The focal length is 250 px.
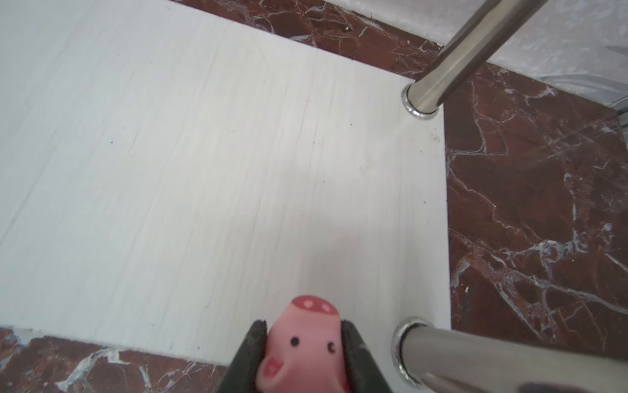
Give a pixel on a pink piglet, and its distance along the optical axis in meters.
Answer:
(299, 358), 0.077 meters

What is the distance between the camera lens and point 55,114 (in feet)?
0.425

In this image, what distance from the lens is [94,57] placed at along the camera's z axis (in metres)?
0.145

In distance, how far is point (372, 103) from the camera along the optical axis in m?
0.186

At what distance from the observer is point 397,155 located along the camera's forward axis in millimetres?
178

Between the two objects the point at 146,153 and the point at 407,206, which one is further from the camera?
the point at 407,206

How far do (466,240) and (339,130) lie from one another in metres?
0.170

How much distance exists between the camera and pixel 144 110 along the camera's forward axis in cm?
14.2

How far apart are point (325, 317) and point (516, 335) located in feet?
0.791

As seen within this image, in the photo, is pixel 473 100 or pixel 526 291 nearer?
pixel 526 291

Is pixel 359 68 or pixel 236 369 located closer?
pixel 236 369

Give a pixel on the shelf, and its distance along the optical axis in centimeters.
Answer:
(183,157), 14.0 centimeters

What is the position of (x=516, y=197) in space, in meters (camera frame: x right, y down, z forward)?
(0.214, 0.000, 0.281)

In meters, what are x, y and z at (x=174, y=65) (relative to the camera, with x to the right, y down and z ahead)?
(-0.091, -0.080, 0.156)

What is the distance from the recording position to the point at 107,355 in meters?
0.158

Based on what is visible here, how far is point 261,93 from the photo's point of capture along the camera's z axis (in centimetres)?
16.6

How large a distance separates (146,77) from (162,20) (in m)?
0.046

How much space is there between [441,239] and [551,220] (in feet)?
0.683

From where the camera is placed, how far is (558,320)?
0.249 m
